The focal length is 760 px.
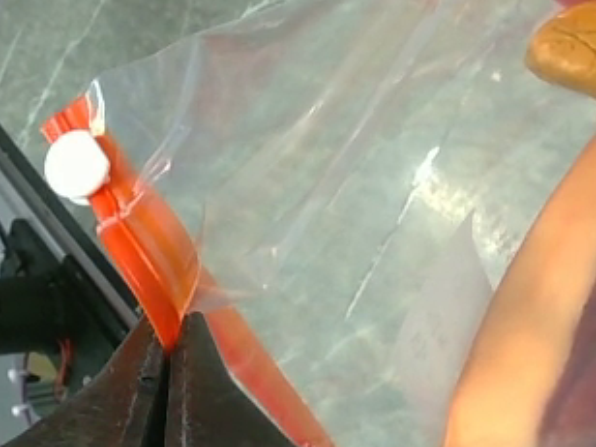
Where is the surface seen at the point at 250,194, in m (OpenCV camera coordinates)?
(-0.027, -0.016, 0.417)

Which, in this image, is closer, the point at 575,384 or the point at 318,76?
the point at 575,384

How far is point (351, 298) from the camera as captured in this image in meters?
0.395

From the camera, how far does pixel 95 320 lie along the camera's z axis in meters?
0.579

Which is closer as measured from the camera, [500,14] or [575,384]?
[575,384]

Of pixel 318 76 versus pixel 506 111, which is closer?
pixel 506 111

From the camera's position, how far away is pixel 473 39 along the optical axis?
35.8 cm

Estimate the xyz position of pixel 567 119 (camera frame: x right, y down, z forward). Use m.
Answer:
(0.107, -0.042, 0.322)

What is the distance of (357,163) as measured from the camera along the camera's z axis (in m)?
0.394

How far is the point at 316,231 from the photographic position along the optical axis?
404mm

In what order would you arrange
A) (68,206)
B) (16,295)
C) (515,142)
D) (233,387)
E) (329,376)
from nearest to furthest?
(233,387)
(515,142)
(329,376)
(16,295)
(68,206)

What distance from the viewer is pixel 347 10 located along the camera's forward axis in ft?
1.349

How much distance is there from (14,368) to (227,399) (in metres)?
0.642

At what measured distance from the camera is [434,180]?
368mm

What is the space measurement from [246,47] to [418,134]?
5.54 inches

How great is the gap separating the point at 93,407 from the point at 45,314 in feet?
1.716

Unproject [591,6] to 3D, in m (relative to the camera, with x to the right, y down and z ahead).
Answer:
(0.090, -0.067, 0.249)

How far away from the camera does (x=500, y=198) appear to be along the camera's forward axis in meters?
0.342

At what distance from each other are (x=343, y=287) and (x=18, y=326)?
292 mm

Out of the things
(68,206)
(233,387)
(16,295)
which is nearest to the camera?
(233,387)

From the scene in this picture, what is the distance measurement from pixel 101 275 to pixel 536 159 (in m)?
0.362

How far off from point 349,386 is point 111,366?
0.296 meters

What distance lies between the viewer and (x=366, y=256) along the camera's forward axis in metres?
0.391
